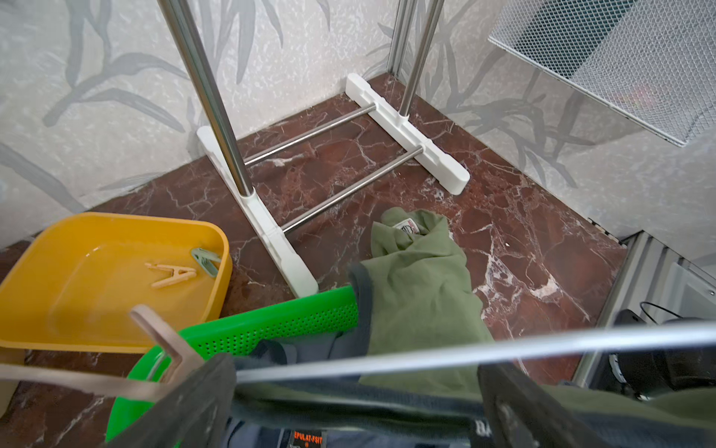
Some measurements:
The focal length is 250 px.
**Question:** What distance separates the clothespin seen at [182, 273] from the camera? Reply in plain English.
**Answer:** Along the camera's viewing axis, the clothespin seen at [182, 273] is 38.1cm out.

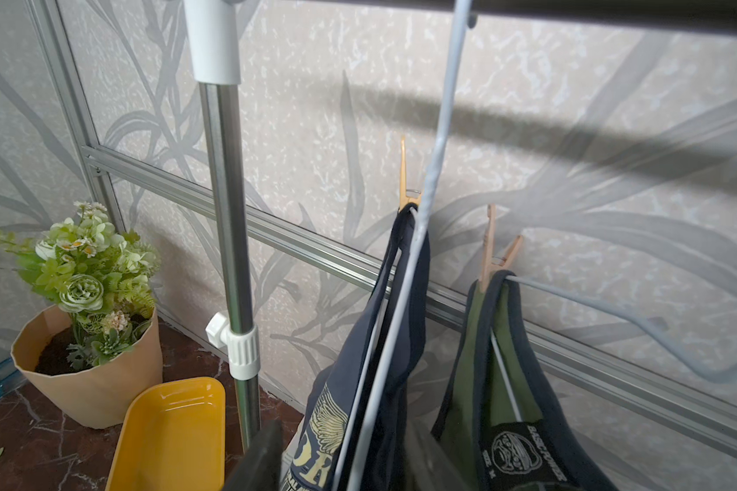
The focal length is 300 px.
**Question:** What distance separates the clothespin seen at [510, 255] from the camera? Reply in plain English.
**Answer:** Along the camera's viewing axis, the clothespin seen at [510, 255] is 31.5cm out.

